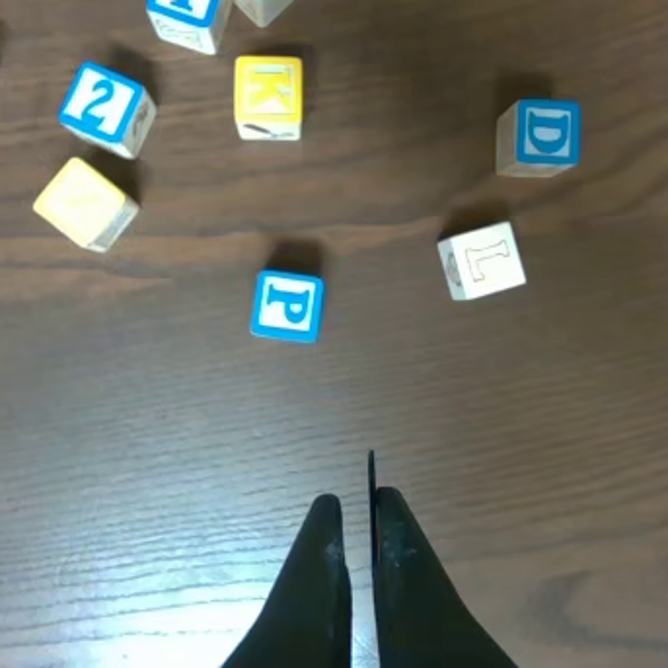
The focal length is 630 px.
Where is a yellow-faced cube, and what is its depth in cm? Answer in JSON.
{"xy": [267, 82], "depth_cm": 28.7}
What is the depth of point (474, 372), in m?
0.328
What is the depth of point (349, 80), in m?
0.322
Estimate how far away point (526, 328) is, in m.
0.331
